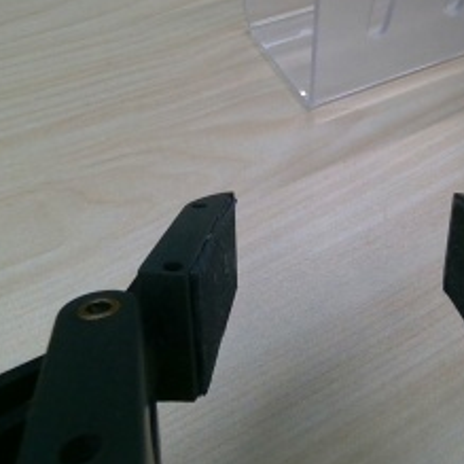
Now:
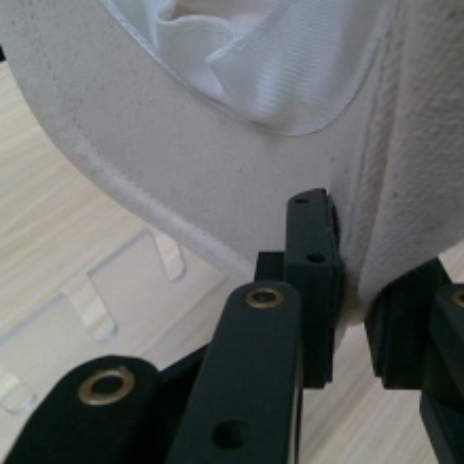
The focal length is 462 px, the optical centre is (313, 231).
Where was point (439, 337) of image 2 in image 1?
on the gripper
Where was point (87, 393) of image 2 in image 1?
on the gripper
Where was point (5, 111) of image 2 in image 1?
out of view
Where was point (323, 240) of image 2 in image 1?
on the gripper
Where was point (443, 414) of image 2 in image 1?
on the gripper
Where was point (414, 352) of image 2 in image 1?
on the gripper
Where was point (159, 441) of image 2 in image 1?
on the gripper
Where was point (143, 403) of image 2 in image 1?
on the gripper
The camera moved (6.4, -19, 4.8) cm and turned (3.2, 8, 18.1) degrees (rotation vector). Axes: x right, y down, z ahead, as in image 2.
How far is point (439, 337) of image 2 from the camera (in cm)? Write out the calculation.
Match in image 1: it moves with the camera, so can't triangulate
Depth ≈ 7.5 cm
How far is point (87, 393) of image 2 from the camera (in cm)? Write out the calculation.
Match in image 1: it moves with the camera, so can't triangulate
Depth ≈ 5.8 cm
